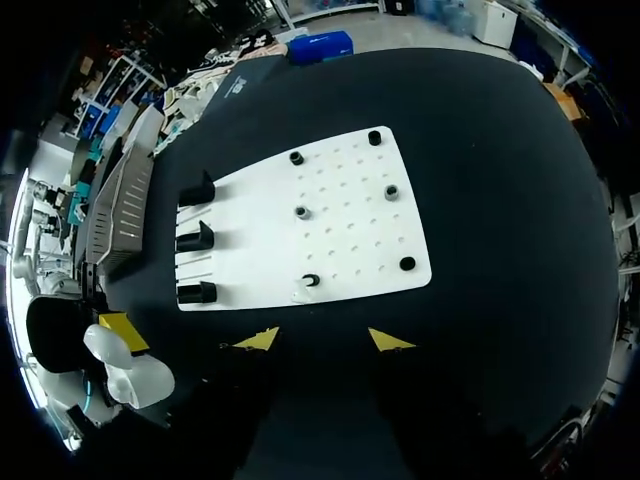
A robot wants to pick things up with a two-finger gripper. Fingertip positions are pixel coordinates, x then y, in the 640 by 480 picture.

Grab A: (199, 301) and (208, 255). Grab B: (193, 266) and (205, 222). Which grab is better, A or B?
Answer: B

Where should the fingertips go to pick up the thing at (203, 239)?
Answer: [[197, 228], [199, 260]]

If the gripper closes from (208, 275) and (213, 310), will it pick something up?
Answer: Yes

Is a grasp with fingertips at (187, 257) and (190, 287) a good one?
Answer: No

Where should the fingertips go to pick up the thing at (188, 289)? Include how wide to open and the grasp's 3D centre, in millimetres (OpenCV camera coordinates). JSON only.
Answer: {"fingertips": [[201, 275], [205, 311]], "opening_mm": 42, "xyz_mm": [-138, 48, 209]}

